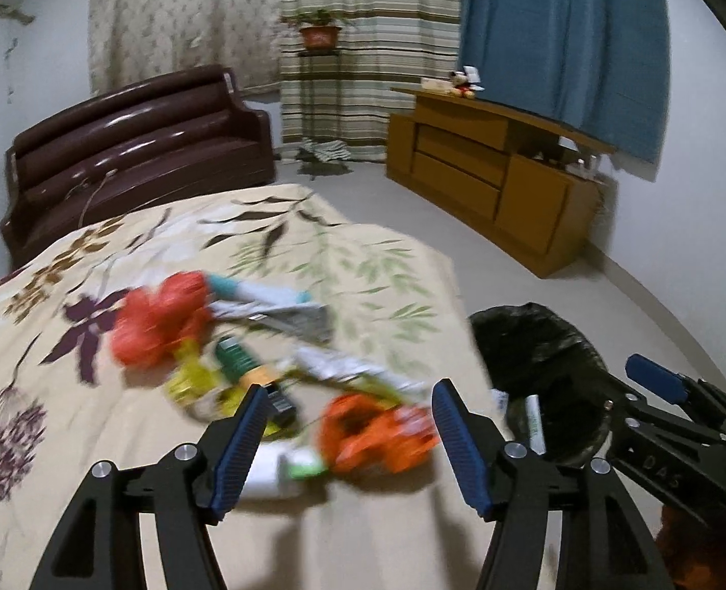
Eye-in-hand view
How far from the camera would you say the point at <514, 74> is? Approx. 1392 millimetres
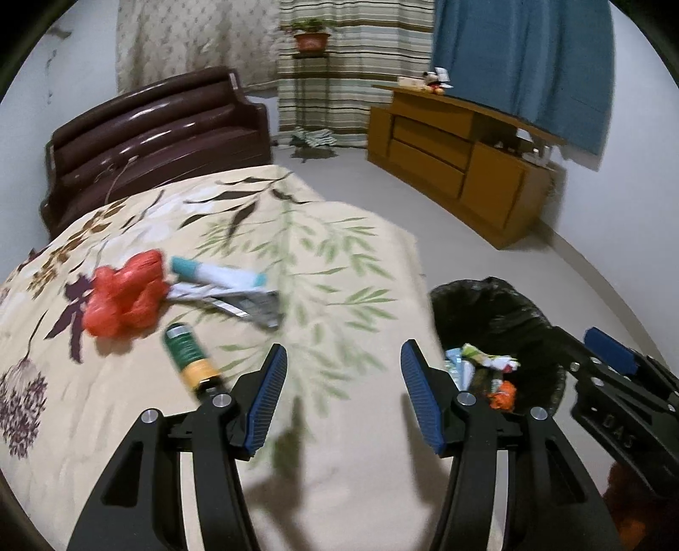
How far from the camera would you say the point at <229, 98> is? Approx. 1733 millimetres
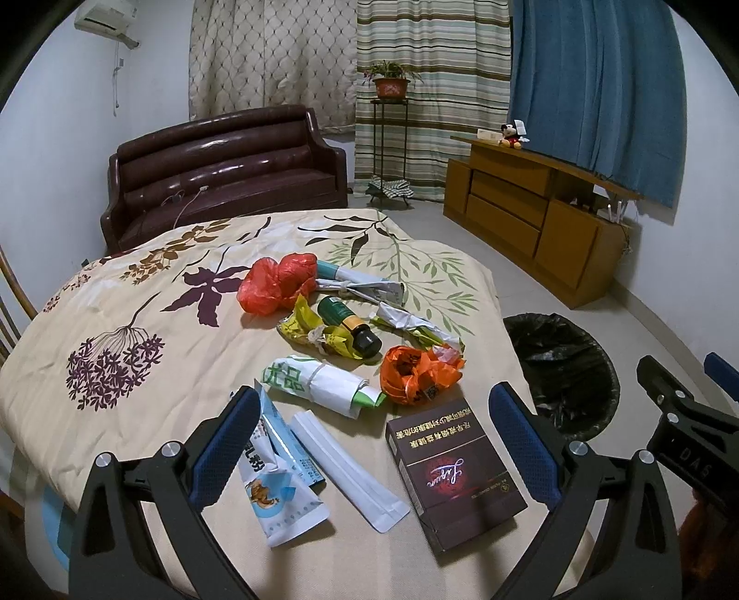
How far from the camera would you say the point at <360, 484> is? Approx. 143 millimetres
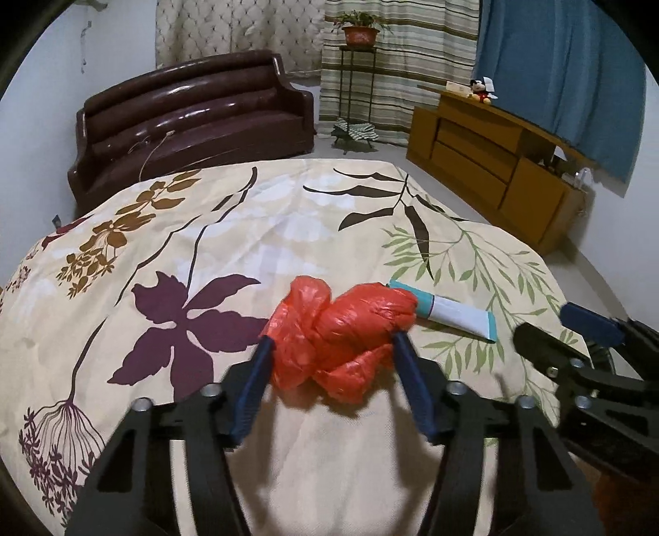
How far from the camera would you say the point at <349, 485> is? Approx. 90 millimetres
